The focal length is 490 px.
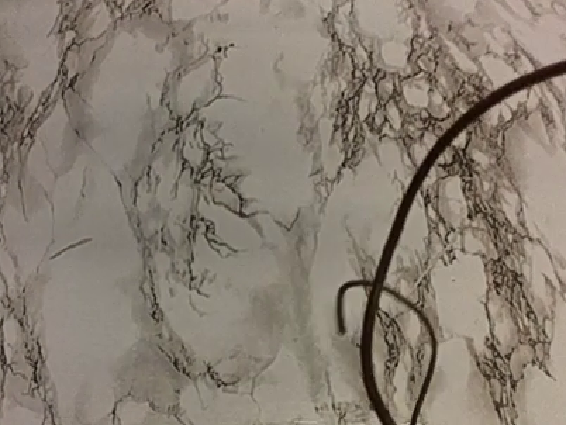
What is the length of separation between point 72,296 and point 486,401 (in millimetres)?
256

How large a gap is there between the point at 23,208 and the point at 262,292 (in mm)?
161

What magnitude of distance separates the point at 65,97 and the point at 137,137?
0.224 ft

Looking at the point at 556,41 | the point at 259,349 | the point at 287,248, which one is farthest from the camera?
the point at 556,41

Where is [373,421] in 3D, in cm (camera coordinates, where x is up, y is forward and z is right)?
(-11.6, 25.2, 5.2)

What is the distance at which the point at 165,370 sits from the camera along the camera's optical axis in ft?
0.820

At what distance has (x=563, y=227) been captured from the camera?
327 mm

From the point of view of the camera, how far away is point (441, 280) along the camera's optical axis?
0.295 meters

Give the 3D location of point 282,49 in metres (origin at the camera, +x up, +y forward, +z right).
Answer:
(0.126, 0.363, 0.001)

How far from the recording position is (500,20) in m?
0.424

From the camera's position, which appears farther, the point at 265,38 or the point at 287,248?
the point at 265,38

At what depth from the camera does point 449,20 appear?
0.409 meters

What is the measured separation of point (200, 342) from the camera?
259 millimetres

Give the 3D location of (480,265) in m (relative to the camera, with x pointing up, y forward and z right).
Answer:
(-0.034, 0.303, 0.131)

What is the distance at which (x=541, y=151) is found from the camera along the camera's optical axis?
0.355m

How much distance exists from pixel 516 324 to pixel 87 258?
0.897 feet

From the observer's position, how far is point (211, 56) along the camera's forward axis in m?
0.352

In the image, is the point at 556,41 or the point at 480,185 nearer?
the point at 480,185

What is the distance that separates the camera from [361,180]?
319 mm

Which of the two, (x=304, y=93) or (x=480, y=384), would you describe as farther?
(x=304, y=93)

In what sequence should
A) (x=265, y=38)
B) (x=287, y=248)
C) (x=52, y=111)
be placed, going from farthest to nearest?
(x=265, y=38) → (x=52, y=111) → (x=287, y=248)

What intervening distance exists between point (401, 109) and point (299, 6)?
5.03 inches
